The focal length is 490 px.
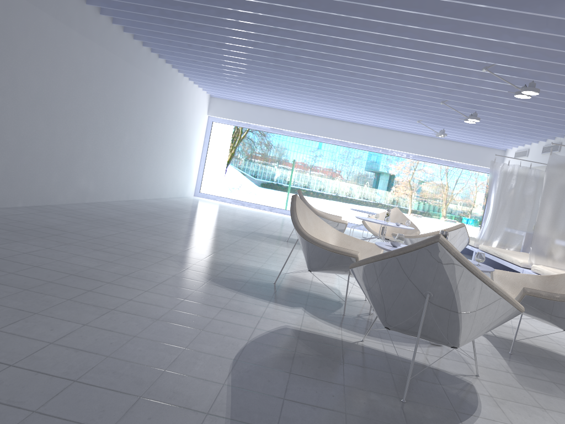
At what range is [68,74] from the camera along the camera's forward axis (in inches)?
229

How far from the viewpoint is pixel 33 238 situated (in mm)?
3943

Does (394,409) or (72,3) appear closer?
(394,409)

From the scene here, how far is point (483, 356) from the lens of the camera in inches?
122

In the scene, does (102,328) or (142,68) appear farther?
(142,68)

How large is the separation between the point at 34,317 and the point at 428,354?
2166 millimetres

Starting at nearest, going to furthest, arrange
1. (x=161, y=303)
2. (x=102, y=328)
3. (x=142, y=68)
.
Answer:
(x=102, y=328)
(x=161, y=303)
(x=142, y=68)

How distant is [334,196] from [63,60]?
8.78m

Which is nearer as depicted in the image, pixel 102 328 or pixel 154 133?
pixel 102 328

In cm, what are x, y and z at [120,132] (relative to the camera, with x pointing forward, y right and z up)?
(744, -247, 120)

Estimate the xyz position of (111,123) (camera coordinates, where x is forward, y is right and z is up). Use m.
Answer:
(7.10, -2.49, 1.28)

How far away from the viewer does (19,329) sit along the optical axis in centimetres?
213

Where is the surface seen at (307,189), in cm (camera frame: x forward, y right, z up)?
(1345, 68, 61)

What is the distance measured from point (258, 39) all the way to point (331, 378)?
4771 millimetres

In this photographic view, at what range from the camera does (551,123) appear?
25.3 ft

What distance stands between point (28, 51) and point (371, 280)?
446cm

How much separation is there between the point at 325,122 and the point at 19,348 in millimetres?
10180

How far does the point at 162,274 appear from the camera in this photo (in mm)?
3615

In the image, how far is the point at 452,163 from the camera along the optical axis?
11.4 m

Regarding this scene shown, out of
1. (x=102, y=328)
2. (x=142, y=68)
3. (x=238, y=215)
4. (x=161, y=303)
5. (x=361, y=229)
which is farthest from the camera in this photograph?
(x=361, y=229)

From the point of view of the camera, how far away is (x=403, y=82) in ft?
22.6

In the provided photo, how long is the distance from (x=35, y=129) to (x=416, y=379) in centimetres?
482

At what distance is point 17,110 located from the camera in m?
5.05
